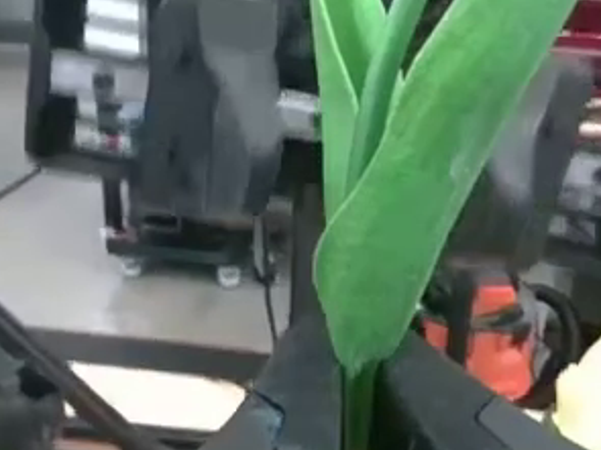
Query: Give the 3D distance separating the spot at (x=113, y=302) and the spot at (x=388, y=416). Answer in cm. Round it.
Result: 269 cm
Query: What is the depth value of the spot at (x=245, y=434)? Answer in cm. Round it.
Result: 7 cm
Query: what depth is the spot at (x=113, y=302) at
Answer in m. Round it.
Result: 2.64 m
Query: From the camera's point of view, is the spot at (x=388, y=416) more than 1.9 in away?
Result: yep
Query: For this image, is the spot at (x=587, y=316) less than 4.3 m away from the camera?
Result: yep
